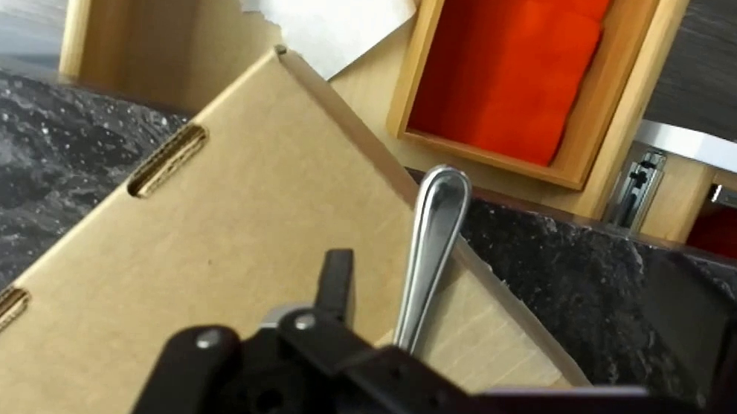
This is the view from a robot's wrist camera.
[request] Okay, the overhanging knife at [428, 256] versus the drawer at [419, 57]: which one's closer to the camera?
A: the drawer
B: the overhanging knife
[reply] B
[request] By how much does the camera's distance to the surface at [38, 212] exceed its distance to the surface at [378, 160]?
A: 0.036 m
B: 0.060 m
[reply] B
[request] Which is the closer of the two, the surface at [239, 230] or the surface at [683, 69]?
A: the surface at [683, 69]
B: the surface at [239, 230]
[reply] B
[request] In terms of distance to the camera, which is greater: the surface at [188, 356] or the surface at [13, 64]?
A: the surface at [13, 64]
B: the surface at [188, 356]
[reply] A
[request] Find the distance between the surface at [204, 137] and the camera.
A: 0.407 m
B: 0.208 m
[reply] B
